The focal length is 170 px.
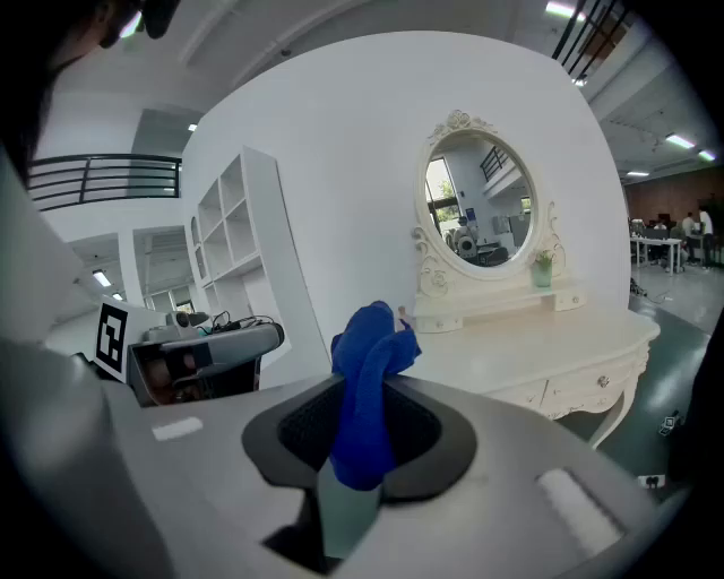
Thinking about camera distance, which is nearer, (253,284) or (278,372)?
(278,372)

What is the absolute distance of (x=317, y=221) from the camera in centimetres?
88.5

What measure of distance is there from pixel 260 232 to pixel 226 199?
0.430m

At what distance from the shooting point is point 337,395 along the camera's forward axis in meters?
0.090

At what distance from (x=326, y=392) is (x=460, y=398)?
0.066 metres

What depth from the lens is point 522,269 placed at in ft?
1.752

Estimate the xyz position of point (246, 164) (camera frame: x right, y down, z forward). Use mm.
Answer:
(-620, -667, 686)

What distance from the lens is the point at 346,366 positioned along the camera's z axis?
0.333 ft

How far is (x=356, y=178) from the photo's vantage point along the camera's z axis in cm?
74.9

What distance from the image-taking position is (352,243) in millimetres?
841

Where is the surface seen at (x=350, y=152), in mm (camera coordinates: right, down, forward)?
(-62, -693, 726)

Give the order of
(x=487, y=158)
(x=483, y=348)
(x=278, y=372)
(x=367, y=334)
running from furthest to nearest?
(x=278, y=372) → (x=487, y=158) → (x=483, y=348) → (x=367, y=334)

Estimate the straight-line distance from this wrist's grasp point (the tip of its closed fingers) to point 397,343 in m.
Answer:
0.035

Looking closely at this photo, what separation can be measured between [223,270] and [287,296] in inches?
29.42

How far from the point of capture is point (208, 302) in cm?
112.7

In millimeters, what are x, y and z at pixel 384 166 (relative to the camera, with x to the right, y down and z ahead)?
(99, -566, 687)

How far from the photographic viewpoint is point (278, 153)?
2.869ft

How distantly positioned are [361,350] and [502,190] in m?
0.851

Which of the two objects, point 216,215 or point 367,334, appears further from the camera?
point 216,215

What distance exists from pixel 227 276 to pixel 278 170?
81.3 cm

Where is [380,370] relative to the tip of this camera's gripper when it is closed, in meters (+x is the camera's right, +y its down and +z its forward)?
(0.018, -0.005, -0.010)

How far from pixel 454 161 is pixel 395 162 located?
257mm

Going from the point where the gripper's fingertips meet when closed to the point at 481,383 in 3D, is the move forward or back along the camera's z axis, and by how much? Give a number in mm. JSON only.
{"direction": "forward", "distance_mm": 221}

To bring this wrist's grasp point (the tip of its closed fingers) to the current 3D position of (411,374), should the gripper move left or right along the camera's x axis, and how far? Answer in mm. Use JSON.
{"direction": "right", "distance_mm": 144}

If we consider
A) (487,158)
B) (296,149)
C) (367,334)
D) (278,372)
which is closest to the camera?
(367,334)

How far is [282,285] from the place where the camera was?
852 mm

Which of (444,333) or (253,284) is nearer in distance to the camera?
(444,333)
